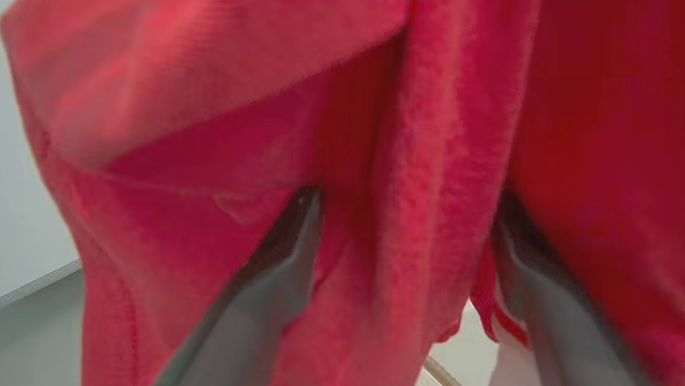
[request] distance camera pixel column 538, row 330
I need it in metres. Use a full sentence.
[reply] From the lens, pixel column 538, row 330 is about 0.074 meters away.
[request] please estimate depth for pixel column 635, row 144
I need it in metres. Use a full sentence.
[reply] Seen from the camera, pixel column 635, row 144 lies at a depth of 0.063 meters.
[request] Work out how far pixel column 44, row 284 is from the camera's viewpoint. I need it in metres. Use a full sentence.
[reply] In camera coordinates, pixel column 44, row 284 has a depth of 0.535 meters.
